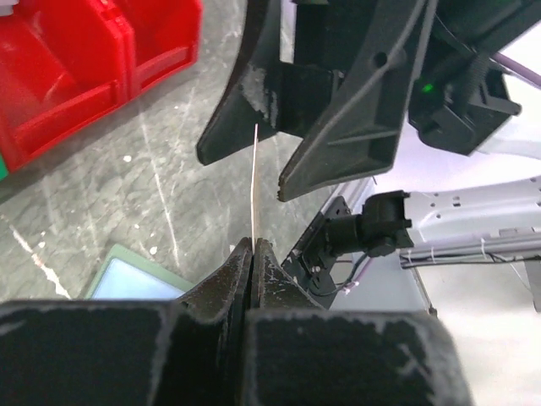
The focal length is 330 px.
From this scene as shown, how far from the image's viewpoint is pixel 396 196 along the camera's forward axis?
483 millimetres

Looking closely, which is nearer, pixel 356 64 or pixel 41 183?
pixel 356 64

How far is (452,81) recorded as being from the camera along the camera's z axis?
24.9 centimetres

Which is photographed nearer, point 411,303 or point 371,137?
point 371,137

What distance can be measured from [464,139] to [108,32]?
0.990ft

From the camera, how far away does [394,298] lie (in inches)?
30.02

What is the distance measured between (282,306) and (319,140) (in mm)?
102

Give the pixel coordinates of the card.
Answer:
(254, 178)

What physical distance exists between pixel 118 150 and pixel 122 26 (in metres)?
0.11

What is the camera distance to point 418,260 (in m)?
0.81

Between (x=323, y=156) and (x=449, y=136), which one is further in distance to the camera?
(x=449, y=136)

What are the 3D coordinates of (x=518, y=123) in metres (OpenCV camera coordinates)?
(0.206, -0.068, 0.271)

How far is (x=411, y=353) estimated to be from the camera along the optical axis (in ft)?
0.10

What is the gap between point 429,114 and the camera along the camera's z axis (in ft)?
0.87

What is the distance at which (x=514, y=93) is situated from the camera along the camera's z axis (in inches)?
10.90

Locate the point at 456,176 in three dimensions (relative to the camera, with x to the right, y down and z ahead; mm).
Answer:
(404, -62, 712)

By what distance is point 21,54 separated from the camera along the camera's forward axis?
272 mm

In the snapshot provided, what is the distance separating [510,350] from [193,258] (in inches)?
39.32
